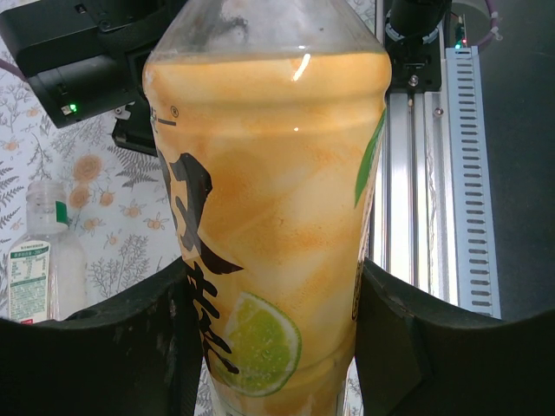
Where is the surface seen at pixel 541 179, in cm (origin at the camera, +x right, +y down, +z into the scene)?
(30.2, -3.3, 38.0)

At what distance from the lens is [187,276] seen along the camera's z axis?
0.329ft

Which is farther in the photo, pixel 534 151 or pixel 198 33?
pixel 534 151

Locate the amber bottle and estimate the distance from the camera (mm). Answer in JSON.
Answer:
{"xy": [270, 199], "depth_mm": 71}

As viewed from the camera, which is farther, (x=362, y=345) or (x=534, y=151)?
(x=534, y=151)

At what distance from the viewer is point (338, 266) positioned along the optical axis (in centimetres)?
8.5

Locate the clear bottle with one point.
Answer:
(39, 269)

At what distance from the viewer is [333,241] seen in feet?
0.26

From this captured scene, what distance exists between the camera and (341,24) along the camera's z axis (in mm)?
70

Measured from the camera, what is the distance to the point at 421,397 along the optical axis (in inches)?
2.81

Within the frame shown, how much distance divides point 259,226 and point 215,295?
0.088ft

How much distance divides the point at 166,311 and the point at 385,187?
355mm

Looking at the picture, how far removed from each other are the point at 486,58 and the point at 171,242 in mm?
464

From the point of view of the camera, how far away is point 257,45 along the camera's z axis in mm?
64

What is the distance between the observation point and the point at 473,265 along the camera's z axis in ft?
1.19

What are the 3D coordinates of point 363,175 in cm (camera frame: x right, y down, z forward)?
(2.1, -0.8, 7.9)

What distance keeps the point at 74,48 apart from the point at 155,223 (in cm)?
24.7

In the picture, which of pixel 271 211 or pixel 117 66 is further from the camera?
pixel 117 66

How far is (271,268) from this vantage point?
3.09 inches
